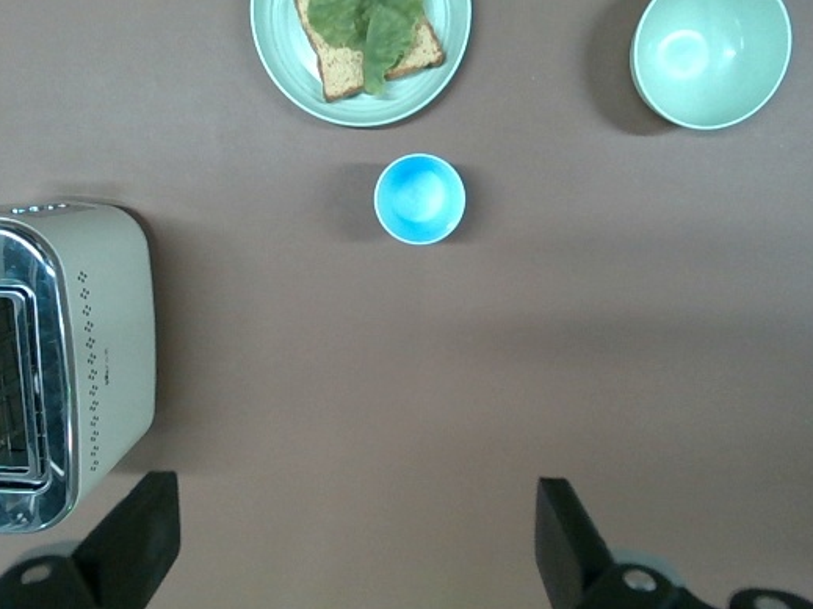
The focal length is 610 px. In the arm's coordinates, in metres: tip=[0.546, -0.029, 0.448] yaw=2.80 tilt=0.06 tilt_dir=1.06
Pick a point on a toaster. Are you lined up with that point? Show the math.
Toaster: at (38, 288)
Going straight down, the gripper lands at: (391, 275)
Offset right in the image: about -0.251 m
Offset up in the image: about 0.020 m (measured parallel to the ground, though from here the point appears below the landing spot)
Image right, in the arm's axes = (cos(yaw), sin(yaw)) = (cos(2.80), sin(2.80)) = (-0.942, 0.335)
Image up, in the arm's axes = (-sin(yaw), cos(yaw)) = (-0.335, -0.942)
Move = offset right * image right + offset up * image up = -0.251 * (-0.942, 0.335) + 0.020 * (-0.335, -0.942) = (0.230, -0.103) m
Goal = tip + move = (0.546, -0.029) + (0.230, -0.103) = (0.776, -0.132) m
Length of the move = sqrt(0.230^2 + (-0.103)^2) = 0.252 m
Lined up (within 0.02 m)? 0.252 >= 0.02, so no
